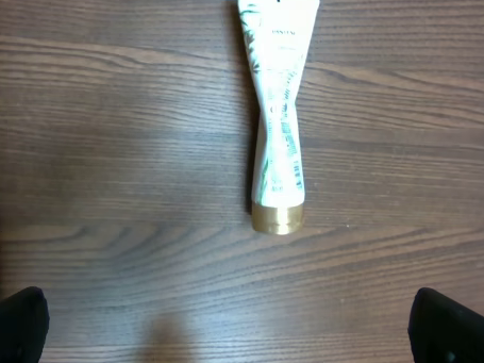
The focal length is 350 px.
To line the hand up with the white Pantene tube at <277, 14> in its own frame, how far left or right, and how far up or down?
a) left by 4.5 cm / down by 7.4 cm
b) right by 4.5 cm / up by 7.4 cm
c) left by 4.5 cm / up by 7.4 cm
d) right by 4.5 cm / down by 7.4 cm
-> b) right by 4.5 cm / up by 7.4 cm
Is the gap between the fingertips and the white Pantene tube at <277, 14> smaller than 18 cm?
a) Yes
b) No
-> b) No
